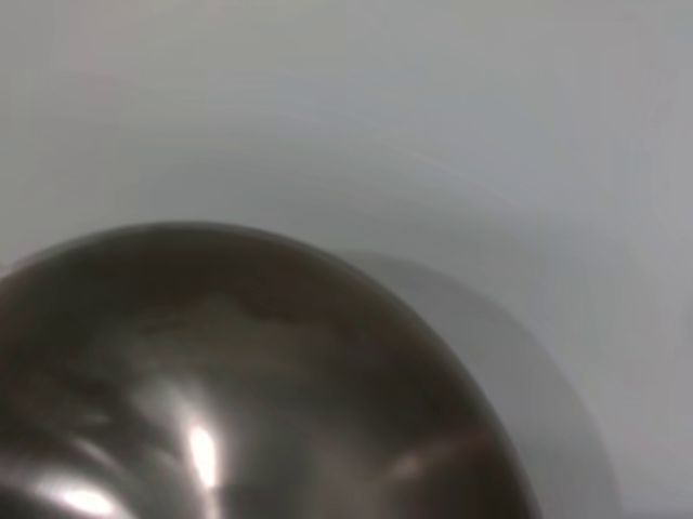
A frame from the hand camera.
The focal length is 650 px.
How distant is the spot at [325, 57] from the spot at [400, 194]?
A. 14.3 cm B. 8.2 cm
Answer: B
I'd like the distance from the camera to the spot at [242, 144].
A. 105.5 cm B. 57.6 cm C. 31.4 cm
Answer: C
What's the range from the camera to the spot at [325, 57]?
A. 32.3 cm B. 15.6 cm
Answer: A
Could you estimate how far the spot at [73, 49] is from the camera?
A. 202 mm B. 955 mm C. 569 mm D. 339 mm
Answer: D
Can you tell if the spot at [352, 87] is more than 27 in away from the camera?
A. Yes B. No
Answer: B
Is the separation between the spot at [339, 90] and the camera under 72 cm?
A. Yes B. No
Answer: A
